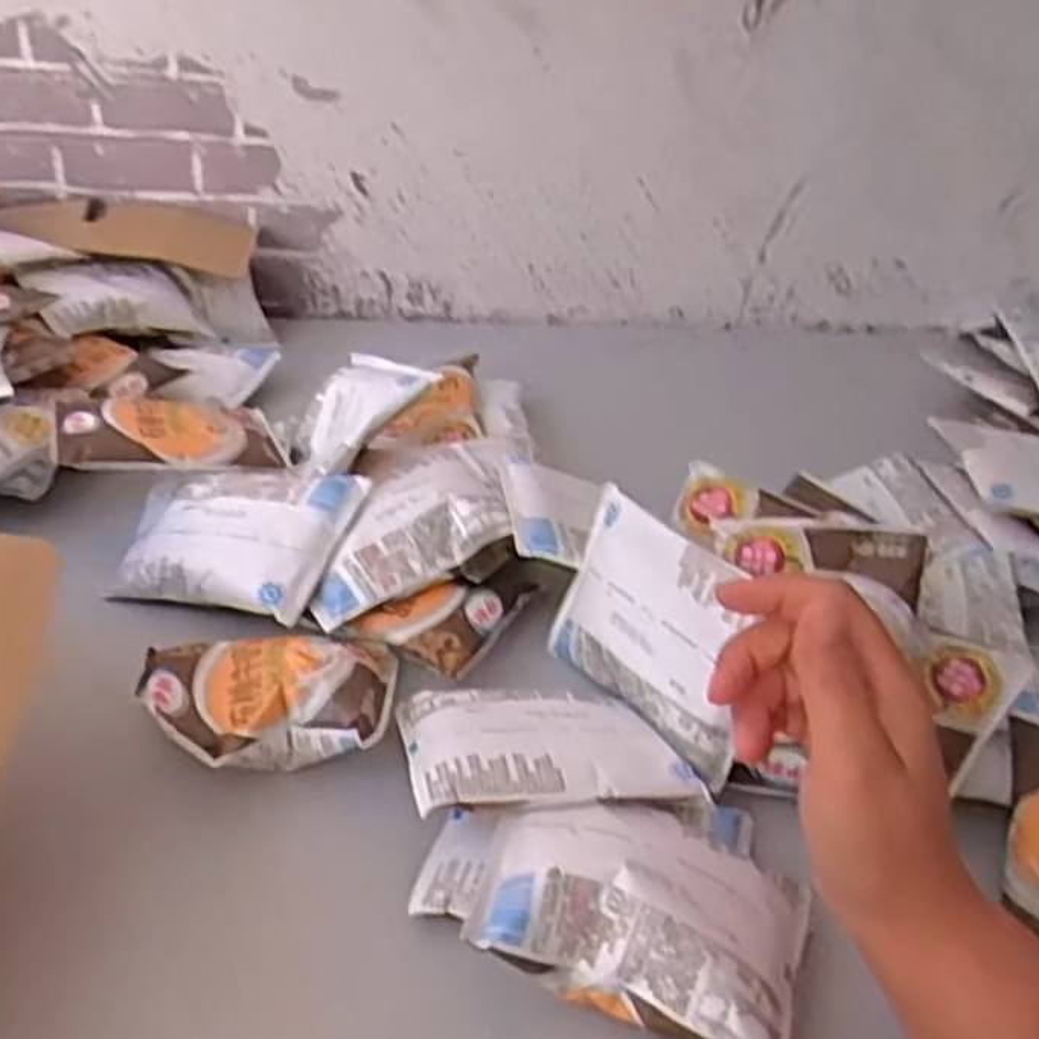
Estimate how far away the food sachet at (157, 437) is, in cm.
63.3
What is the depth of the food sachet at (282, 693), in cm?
48.4
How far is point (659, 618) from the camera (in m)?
0.491
